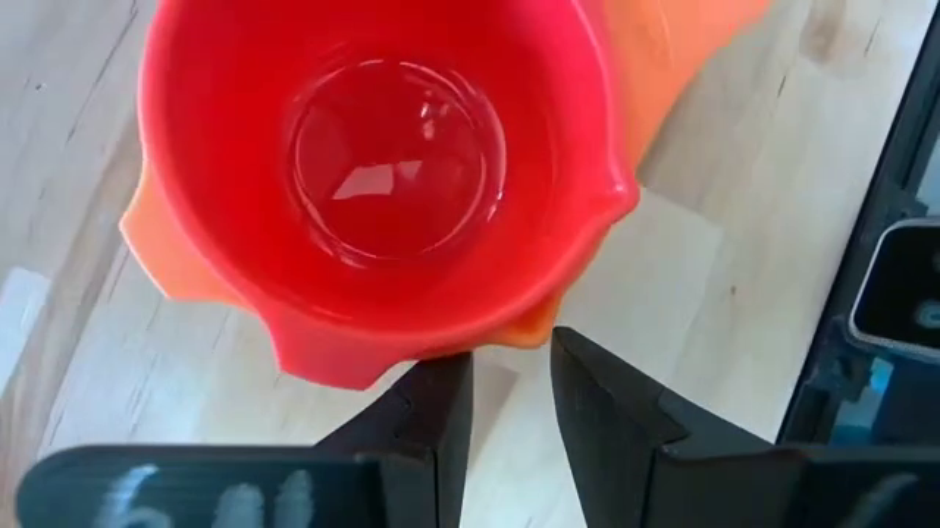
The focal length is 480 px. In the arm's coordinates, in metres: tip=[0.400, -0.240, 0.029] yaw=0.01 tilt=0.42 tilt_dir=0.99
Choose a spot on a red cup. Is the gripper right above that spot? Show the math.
Red cup: at (392, 185)
Where the gripper would land: (478, 331)
Error right in the image ≈ -0.027 m
Error up in the image ≈ 0.041 m
Image right, in the arm's axes = (cos(yaw), sin(yaw)) = (cos(0.01), sin(0.01)) = (1.000, 0.010)
Image up, in the arm's axes = (-sin(yaw), cos(yaw)) = (-0.010, 1.000)
Move = error right × image right + error up × image up = -0.027 × (1.000, 0.010) + 0.041 × (-0.010, 1.000) = (-0.027, 0.041) m
Target = tip + move = (0.400, -0.240) + (-0.027, 0.041) = (0.373, -0.199) m
Distance to move = √((-0.027)² + 0.041²) = 0.049 m
Lined up (within 0.02 m)? 0.049 ≥ 0.02, so no
